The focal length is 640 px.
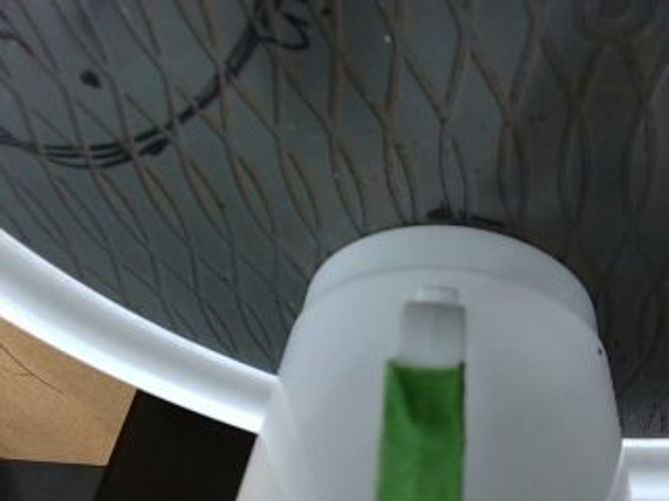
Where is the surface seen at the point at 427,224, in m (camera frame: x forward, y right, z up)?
(0.124, 0.016, 0.005)

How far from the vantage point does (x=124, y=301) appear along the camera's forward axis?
160 millimetres

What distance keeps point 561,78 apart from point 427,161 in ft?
0.086

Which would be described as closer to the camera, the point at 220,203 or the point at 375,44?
the point at 375,44

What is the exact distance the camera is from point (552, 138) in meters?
0.105

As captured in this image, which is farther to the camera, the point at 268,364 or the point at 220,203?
the point at 268,364

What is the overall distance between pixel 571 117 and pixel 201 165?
0.218 feet

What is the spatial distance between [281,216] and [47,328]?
0.229 feet

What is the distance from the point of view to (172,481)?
466mm

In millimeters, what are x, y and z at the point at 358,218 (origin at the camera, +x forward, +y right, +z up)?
(126, 3, 6)

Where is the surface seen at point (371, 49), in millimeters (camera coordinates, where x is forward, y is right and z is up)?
(98, 4, 31)

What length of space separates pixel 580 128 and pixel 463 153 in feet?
0.062

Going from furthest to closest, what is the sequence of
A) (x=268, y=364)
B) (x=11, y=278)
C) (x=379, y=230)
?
(x=268, y=364) > (x=11, y=278) > (x=379, y=230)

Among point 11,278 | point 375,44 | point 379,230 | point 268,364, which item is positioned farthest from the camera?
point 268,364

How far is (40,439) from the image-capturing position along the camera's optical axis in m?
0.781

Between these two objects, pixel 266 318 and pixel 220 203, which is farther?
pixel 266 318

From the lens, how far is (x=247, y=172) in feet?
0.398

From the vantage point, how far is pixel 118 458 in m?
0.489

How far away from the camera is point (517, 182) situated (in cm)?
11.3

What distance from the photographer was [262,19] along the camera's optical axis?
9.7 centimetres

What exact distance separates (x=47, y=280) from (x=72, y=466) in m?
0.788

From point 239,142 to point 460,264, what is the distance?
0.046 m

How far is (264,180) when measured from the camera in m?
0.122
